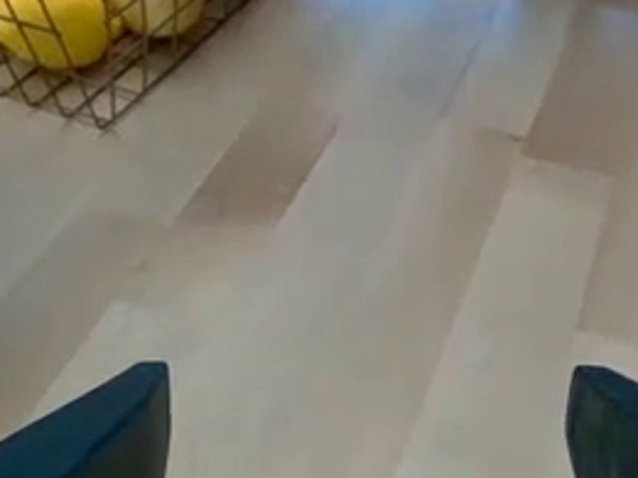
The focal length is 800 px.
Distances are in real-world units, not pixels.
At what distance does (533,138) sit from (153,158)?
0.641ft

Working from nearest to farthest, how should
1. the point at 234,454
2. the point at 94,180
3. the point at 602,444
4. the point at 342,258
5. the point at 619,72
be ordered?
1. the point at 602,444
2. the point at 234,454
3. the point at 342,258
4. the point at 94,180
5. the point at 619,72

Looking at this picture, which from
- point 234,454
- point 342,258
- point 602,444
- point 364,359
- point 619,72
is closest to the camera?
point 602,444

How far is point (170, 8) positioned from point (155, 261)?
176 mm

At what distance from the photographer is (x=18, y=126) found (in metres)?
0.434

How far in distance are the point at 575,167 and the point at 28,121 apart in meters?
0.292

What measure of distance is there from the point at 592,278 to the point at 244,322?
15.1 cm

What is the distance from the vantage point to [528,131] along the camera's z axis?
1.373 ft

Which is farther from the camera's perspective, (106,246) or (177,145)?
(177,145)

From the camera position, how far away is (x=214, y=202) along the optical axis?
0.387 metres

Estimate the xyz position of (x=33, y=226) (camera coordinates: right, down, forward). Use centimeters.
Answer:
(-13.8, -0.6, 37.7)

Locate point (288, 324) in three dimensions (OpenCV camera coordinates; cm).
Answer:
(-1.3, 3.6, 33.3)

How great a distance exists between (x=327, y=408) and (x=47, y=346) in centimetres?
12.1

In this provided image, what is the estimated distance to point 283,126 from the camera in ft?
1.402

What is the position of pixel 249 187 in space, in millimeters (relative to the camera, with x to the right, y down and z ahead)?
(-35, -25, 393)

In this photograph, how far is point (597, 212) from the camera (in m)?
0.376

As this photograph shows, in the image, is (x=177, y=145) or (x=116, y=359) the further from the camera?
(x=177, y=145)

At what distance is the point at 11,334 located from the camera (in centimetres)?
33.2

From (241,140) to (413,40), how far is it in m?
0.133

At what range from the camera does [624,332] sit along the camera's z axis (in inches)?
12.84

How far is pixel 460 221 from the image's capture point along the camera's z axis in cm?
37.3

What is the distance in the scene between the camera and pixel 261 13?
50.7 cm

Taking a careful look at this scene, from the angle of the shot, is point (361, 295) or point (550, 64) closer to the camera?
point (361, 295)
